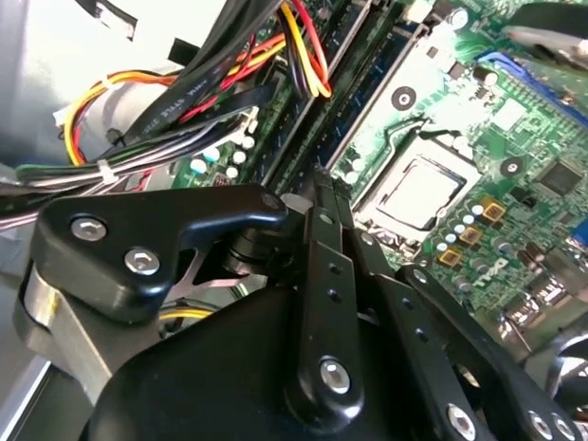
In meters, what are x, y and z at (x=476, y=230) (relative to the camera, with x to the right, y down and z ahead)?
(0.104, 0.006, 0.213)

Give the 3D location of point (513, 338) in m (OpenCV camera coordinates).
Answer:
(0.151, 0.081, 0.257)

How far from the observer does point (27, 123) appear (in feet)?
0.640

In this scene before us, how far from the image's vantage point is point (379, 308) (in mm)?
92

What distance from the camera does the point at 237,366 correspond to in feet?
0.214

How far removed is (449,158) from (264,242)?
0.408 ft

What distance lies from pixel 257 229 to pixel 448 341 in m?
0.061

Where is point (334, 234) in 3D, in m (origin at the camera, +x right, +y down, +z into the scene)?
(0.012, 0.004, 0.112)

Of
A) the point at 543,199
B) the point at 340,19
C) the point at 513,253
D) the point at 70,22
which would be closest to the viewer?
the point at 340,19

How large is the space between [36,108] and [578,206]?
0.303 m

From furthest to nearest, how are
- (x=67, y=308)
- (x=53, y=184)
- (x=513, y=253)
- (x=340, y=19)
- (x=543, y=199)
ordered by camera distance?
(x=513, y=253) > (x=543, y=199) > (x=340, y=19) > (x=53, y=184) > (x=67, y=308)

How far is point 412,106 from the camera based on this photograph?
17.8 centimetres

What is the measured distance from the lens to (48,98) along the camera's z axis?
18.9cm

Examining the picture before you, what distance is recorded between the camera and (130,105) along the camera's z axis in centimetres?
18.9

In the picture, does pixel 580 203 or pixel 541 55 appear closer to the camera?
pixel 541 55

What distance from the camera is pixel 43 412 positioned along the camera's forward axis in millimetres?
200

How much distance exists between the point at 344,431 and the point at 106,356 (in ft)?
0.137

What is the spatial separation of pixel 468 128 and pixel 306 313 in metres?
0.154

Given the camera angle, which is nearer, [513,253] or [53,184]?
[53,184]

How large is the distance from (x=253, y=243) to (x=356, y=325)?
1.72 inches

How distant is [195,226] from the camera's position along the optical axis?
0.089 metres

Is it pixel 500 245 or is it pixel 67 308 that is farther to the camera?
pixel 500 245

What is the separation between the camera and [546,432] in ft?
0.252
